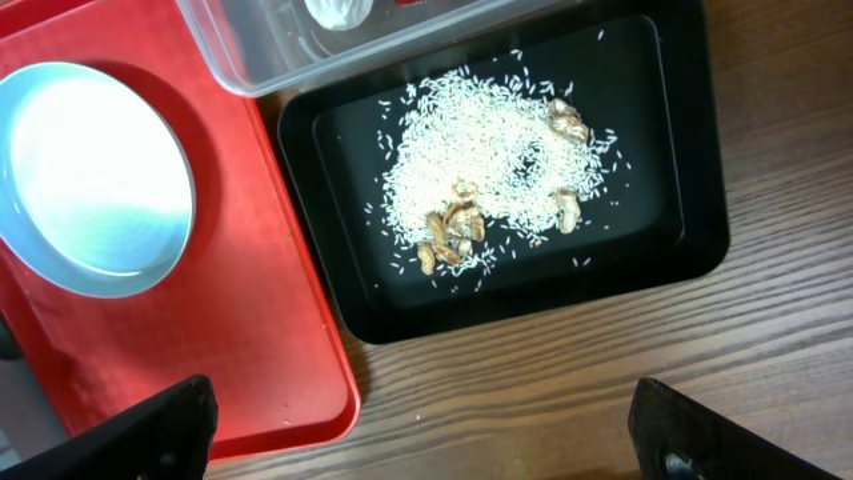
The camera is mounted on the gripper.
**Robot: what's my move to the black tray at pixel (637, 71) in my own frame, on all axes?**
right 14.4 centimeters, up 5.4 centimeters, forward 23.9 centimeters

